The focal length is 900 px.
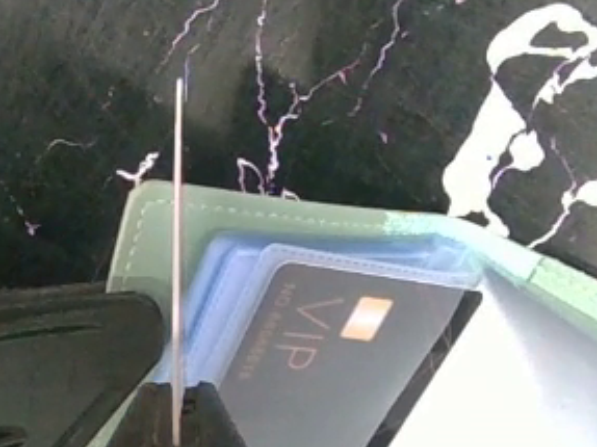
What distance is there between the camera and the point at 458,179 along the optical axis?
8.35 inches

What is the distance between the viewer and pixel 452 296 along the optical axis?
21.6 centimetres

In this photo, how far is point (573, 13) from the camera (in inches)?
7.74

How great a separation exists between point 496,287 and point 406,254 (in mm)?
24

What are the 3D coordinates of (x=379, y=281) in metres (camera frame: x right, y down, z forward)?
(0.018, 0.014, 0.209)

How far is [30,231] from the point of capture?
23.9 cm

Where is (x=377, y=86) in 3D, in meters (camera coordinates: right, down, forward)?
(0.017, -0.030, 0.209)

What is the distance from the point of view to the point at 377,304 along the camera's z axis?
0.211 metres

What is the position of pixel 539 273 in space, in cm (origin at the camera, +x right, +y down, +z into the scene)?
(5.4, 1.2, 21.4)

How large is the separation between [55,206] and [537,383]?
0.425ft

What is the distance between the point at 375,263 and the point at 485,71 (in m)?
0.048

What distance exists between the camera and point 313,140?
0.216 m

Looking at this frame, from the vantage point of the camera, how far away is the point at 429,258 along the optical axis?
212mm

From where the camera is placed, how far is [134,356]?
17.1cm

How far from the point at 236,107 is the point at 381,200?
4.1cm

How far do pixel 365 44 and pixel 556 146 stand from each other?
4.7cm

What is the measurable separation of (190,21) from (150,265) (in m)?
0.065

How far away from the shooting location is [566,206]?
21.0cm
